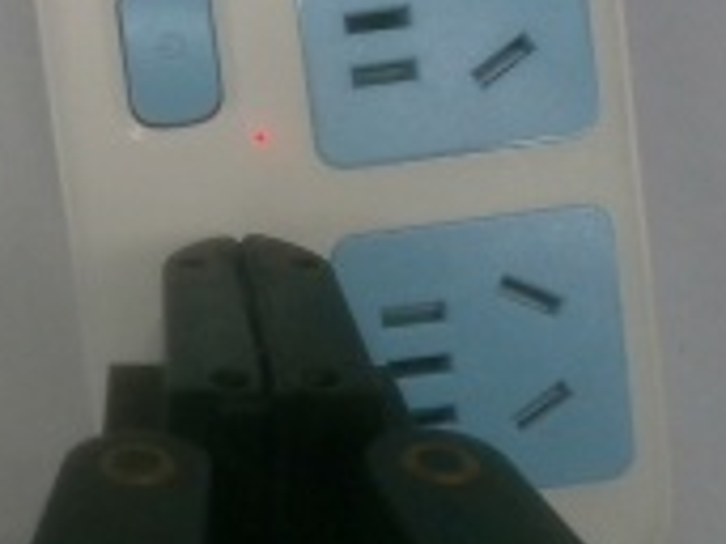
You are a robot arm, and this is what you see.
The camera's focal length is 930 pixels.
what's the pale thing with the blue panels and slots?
It's a power strip with blue socket panels.

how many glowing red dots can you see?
just one

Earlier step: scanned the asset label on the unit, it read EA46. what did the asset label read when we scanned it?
EA46

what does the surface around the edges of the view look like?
It's a plain, smooth grey surface.

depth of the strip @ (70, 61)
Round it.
4 inches

